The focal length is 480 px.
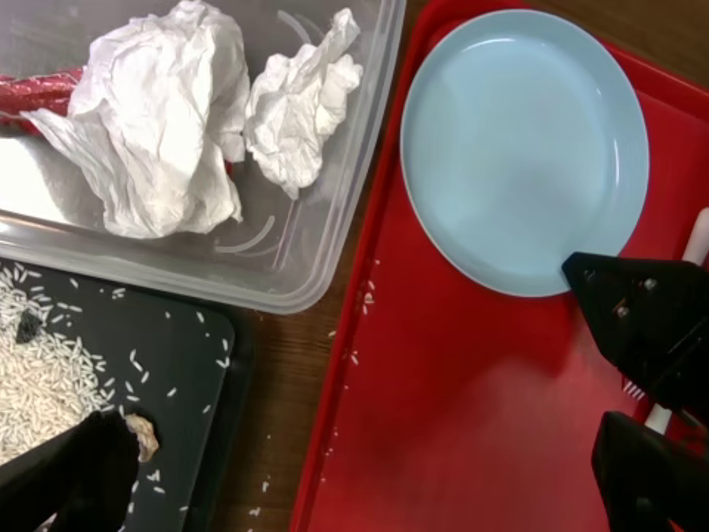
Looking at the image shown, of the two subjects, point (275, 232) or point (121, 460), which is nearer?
point (121, 460)

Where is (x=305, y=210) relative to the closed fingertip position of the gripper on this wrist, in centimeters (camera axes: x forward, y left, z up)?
(18.5, 3.0, 6.6)

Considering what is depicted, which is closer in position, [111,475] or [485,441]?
[111,475]

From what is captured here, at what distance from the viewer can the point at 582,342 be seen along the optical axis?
34.1 centimetres

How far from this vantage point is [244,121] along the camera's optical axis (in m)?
0.261

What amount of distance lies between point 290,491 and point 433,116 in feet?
0.822

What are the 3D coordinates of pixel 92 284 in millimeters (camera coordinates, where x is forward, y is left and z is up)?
(261, 141, -10)

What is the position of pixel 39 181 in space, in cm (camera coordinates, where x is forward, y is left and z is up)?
(25.3, 16.5, 4.4)

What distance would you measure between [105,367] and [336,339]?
12.8 centimetres

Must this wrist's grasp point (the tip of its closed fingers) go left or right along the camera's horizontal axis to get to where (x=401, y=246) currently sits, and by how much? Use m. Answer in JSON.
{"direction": "right", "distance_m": 0.028}

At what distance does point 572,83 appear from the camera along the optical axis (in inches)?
13.04

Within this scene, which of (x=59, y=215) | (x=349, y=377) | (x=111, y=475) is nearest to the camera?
(x=111, y=475)

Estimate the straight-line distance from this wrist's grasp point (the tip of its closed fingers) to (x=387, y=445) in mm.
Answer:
224

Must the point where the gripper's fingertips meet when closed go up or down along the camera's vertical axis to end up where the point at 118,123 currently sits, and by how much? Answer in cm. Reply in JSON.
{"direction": "up", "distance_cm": 10.1}

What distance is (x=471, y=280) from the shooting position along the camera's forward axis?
0.318 metres

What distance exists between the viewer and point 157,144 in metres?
0.232

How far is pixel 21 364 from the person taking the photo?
0.251 meters

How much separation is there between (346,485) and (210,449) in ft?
0.282

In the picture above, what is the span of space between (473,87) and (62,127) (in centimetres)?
23.8

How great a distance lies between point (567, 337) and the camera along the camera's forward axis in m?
0.337

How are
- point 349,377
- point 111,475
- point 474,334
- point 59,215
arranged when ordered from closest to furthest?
point 111,475
point 59,215
point 349,377
point 474,334

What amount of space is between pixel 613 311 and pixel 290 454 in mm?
206

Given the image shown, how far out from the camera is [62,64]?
25.5cm

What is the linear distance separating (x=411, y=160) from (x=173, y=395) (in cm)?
19.8

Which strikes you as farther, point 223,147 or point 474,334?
point 474,334

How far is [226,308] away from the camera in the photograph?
27.8cm

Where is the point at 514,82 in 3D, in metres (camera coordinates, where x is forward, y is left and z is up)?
(0.322, -0.109, 0.125)
